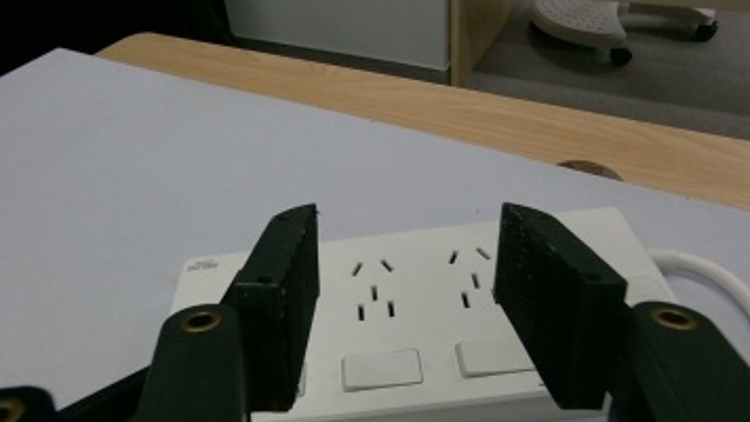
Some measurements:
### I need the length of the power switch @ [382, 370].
2.8 centimetres

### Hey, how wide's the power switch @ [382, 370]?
1.2 centimetres

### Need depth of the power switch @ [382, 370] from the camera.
17.2 centimetres

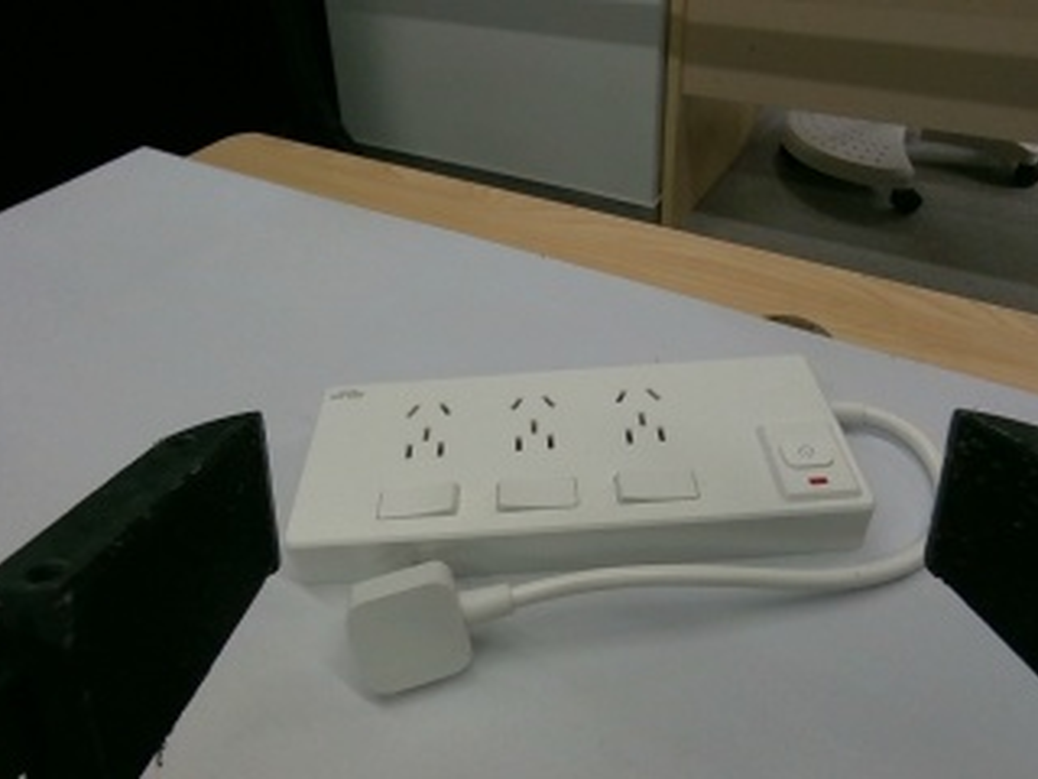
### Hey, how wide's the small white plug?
3.6 centimetres

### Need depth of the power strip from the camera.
26.9 centimetres

